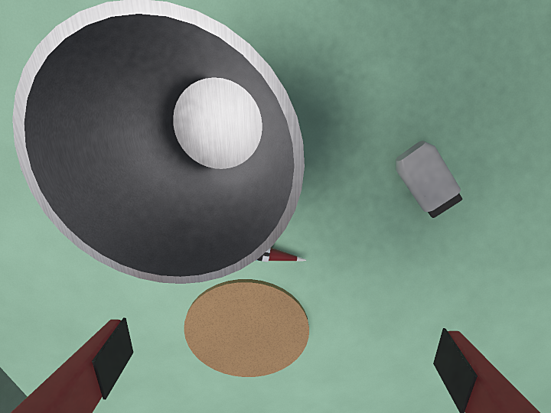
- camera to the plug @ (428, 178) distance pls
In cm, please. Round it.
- ~18cm
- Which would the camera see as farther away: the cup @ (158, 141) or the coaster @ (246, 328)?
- the coaster
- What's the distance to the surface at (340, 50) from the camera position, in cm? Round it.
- ~16cm
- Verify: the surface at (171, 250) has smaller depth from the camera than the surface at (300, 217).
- yes
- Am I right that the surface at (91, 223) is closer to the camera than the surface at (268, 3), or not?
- yes
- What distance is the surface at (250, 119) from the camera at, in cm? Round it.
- ~17cm
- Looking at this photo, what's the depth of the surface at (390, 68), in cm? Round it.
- ~16cm
